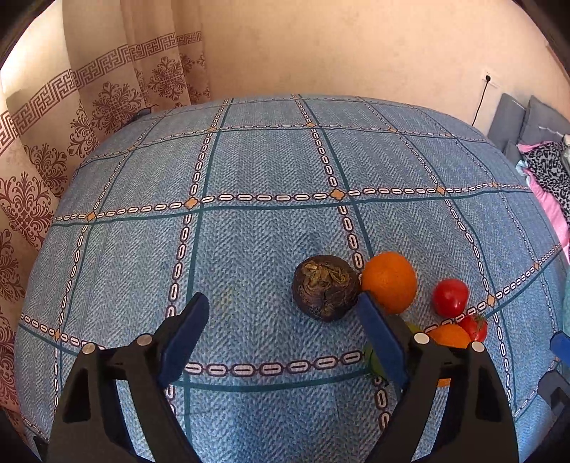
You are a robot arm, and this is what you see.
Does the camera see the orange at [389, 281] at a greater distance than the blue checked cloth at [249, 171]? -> no
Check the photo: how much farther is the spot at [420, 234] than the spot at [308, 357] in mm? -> 49
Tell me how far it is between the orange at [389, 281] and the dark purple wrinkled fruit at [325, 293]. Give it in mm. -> 35
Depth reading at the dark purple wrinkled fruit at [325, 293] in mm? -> 113
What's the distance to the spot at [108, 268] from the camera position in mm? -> 139
